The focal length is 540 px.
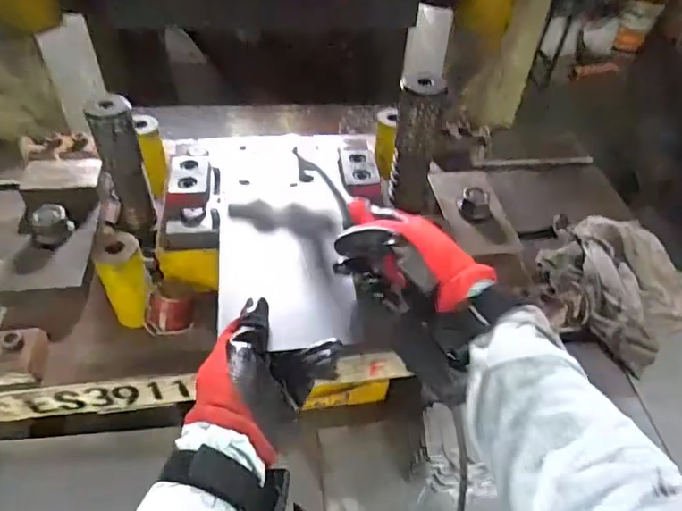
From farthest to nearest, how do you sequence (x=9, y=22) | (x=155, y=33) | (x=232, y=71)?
(x=232, y=71) → (x=155, y=33) → (x=9, y=22)

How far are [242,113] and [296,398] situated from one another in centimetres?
112.4

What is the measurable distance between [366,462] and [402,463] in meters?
0.041

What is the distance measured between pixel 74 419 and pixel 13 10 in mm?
480

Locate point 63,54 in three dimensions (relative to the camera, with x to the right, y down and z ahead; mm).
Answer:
(-536, -389, 1069)

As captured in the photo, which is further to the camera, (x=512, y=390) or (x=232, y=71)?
(x=232, y=71)

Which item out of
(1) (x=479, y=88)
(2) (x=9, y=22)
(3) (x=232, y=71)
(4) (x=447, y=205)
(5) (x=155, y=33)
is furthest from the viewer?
(3) (x=232, y=71)

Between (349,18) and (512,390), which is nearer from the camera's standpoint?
(512,390)

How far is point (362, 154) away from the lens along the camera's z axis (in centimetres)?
60.7

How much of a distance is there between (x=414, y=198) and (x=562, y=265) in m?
0.329

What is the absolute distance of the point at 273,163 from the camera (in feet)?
1.979

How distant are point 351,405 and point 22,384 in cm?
33.0

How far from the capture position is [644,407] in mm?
663

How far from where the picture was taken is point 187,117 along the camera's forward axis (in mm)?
1373

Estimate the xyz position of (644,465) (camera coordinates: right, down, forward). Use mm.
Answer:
(164, 114, 282)

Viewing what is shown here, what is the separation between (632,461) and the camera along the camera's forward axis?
0.934ft

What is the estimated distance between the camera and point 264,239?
0.535 m

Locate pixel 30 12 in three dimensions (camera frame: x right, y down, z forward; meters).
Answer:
(-0.179, -0.140, 0.319)

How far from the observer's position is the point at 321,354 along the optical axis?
1.392ft

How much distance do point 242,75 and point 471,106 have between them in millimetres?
1629

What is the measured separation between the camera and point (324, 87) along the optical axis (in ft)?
7.988

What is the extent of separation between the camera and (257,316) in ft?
1.446
